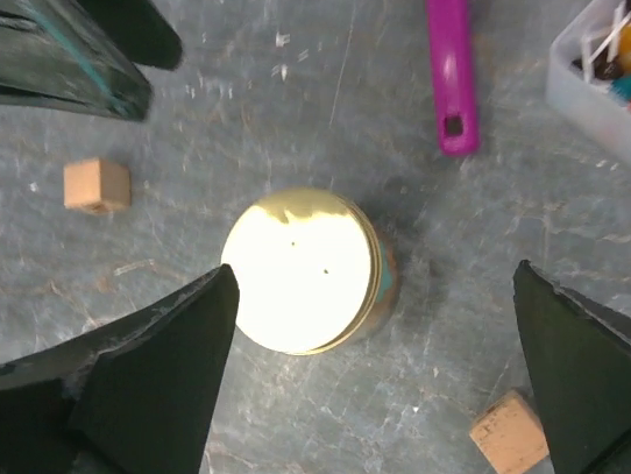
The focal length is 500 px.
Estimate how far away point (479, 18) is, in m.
0.320
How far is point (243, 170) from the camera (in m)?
0.344
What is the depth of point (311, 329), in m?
0.241
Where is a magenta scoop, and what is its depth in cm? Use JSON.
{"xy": [449, 78], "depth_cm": 28.5}
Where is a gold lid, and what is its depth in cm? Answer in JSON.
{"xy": [298, 253], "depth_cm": 25.0}
